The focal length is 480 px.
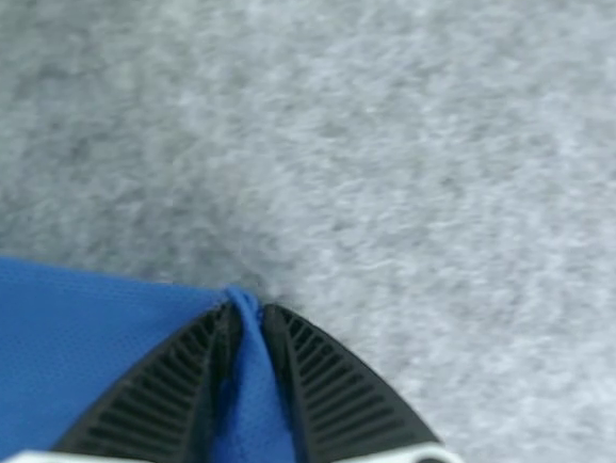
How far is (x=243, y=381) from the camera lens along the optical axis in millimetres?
112

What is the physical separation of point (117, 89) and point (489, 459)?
12.4cm

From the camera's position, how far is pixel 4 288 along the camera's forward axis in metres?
0.11

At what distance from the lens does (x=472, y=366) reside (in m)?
0.12

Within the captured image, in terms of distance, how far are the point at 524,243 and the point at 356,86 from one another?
0.05 meters

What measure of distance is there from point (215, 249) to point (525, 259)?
7.2 centimetres

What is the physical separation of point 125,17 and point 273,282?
69 mm

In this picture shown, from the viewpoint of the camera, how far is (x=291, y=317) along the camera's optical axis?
114mm

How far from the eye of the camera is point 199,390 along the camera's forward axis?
9.4 cm

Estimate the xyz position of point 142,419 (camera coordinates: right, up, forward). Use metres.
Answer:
(-0.029, -0.033, 0.085)

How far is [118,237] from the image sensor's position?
0.11 meters

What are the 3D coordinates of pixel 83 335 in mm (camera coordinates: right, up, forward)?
(-52, -24, 111)

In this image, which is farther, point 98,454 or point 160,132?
point 160,132

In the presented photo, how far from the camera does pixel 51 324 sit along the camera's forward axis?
11.0cm

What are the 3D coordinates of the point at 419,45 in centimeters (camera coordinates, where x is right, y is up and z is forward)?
(2.5, 4.1, 10.8)

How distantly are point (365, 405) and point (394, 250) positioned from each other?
3.7 centimetres

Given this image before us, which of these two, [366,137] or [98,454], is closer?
[98,454]

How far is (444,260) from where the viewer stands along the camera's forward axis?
11.3cm

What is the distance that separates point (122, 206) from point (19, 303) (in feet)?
0.10

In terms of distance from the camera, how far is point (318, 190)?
11.2cm

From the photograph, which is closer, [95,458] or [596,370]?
[95,458]
